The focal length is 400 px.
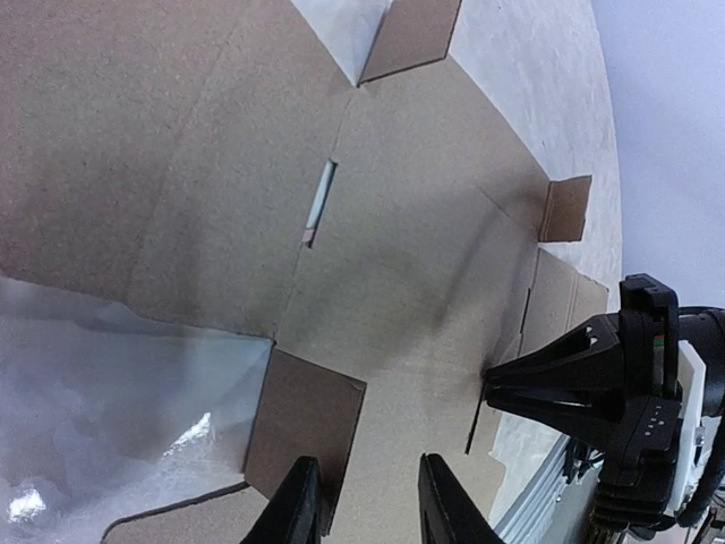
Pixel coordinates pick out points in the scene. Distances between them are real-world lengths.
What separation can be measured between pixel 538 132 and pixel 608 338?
6.04 inches

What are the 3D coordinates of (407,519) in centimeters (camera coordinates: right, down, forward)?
(2.3, 12.9, 18.2)

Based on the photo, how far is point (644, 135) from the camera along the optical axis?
1.492 ft

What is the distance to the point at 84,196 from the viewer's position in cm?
8.1

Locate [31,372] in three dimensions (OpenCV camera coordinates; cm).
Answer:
(-8.3, 2.5, 7.3)

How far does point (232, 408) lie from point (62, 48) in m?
0.114

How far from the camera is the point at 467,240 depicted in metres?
0.194

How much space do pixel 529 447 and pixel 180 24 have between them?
0.350 metres

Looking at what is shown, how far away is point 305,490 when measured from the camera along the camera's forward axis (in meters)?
0.076

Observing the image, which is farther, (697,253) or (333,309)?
(697,253)

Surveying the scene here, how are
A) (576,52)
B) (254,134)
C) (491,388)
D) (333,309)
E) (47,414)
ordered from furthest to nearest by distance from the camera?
(576,52) > (491,388) > (333,309) > (254,134) > (47,414)

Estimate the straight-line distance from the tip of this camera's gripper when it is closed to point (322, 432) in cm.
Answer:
1.6

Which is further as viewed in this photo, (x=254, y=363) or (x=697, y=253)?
(x=697, y=253)

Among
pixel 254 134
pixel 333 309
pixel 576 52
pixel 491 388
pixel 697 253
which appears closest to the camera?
pixel 254 134

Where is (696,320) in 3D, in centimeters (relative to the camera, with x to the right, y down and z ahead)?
(16.8, 2.4, 15.2)

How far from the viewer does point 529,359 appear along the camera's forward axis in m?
0.204

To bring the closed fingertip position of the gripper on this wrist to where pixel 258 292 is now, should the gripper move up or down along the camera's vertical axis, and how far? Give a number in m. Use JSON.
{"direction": "up", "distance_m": 0.045}

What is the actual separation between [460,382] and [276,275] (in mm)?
124

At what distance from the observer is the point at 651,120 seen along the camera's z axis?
441mm

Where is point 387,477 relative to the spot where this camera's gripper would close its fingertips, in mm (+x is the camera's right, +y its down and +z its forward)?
(10, 43, 73)

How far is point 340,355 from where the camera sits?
0.143m

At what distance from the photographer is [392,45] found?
0.130m

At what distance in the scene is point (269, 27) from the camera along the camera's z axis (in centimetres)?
11.0

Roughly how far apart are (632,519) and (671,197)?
55.0 cm

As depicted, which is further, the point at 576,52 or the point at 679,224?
the point at 679,224

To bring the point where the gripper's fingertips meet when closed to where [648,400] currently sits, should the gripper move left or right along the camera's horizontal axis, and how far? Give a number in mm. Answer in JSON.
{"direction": "right", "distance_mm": 110}
